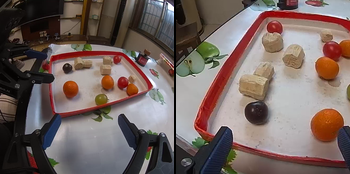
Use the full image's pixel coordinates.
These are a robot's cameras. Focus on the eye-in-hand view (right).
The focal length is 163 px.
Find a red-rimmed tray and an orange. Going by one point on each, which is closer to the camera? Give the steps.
Red-rimmed tray: at (229, 67), depth ≈ 23.4 cm
Orange: at (327, 124), depth ≈ 15.8 cm
Comparison: 15.8 < 23.4
Closer to the camera: orange
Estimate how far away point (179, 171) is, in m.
0.061
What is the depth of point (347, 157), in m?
0.093
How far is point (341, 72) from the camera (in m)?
0.254
